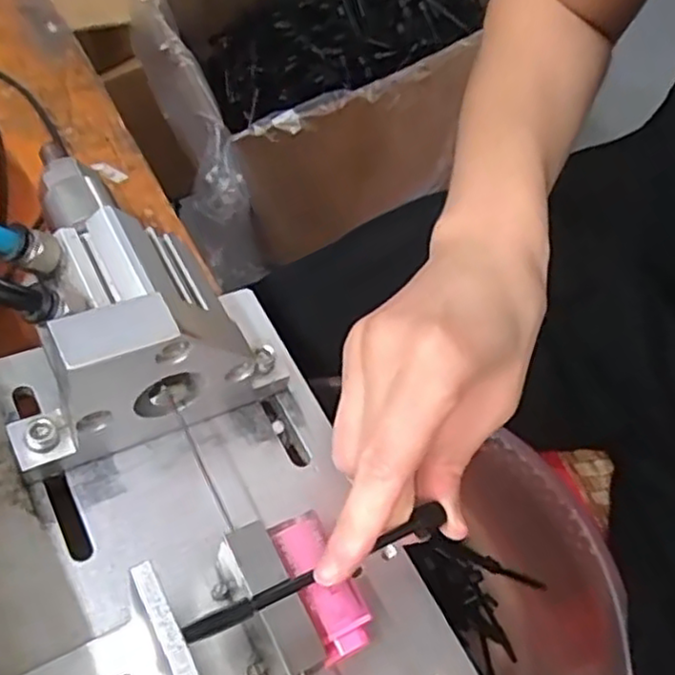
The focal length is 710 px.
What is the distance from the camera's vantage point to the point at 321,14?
88.2 centimetres

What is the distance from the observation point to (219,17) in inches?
37.77

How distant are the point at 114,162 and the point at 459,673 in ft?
0.992

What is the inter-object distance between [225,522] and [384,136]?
63.9 cm

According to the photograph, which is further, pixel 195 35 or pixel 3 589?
pixel 195 35

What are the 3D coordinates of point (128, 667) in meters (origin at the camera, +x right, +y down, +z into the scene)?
(-0.067, 0.106, 0.226)

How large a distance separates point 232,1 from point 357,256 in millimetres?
594

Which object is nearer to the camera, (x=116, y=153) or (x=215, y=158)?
(x=116, y=153)

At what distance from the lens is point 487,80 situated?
0.350m

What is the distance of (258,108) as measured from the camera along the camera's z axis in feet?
3.038

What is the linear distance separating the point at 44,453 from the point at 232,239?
23.10 inches

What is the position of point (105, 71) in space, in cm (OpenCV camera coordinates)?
(-32.8, -37.6, 99.6)

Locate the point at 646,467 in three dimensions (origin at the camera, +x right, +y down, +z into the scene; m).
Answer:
(0.193, 0.081, 0.441)

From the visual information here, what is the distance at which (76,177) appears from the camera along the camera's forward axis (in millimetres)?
291

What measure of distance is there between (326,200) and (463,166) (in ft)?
1.858

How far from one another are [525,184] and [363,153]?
0.555m

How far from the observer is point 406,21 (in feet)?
2.788

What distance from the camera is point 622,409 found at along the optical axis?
0.444 metres

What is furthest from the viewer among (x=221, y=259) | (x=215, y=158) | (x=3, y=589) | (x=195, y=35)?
(x=195, y=35)

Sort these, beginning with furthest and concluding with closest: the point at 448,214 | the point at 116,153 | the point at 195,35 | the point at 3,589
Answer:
1. the point at 195,35
2. the point at 116,153
3. the point at 448,214
4. the point at 3,589

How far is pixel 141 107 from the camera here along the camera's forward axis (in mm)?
1049

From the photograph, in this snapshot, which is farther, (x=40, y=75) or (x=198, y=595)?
(x=40, y=75)

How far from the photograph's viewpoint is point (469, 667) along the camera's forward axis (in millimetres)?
252
